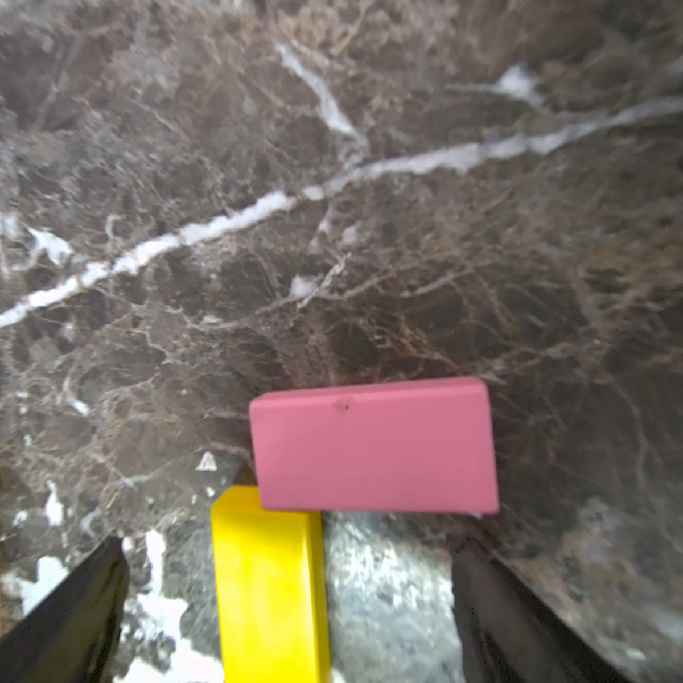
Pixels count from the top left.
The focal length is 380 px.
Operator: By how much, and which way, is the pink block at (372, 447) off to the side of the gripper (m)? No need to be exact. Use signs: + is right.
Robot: +0.02
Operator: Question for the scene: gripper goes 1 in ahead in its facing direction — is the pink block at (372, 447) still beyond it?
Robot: No.
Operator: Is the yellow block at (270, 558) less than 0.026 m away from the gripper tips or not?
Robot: Yes.
